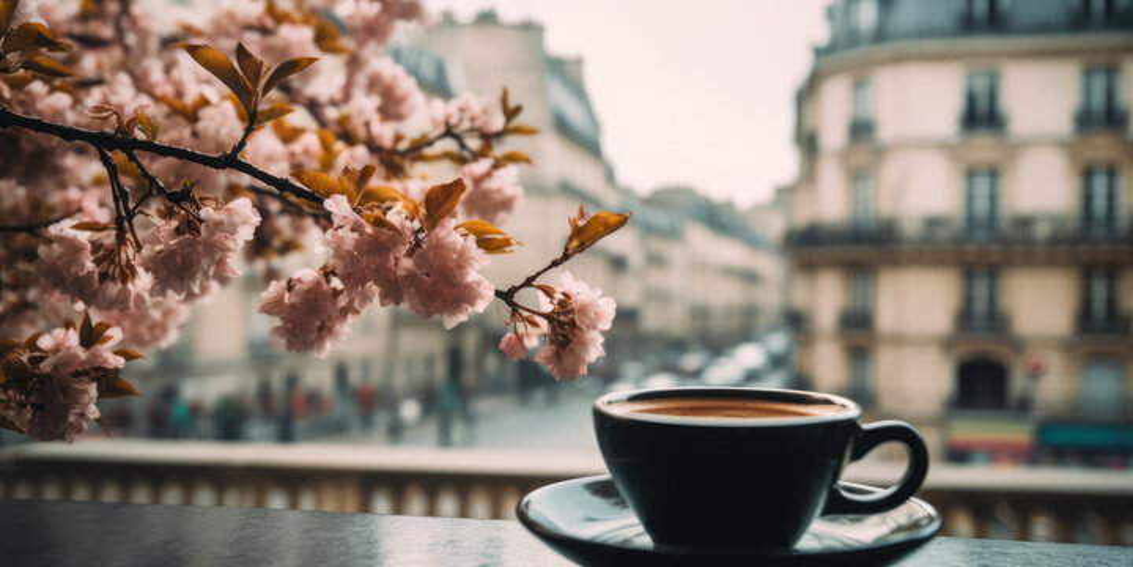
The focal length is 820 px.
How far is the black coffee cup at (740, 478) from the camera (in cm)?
85.4
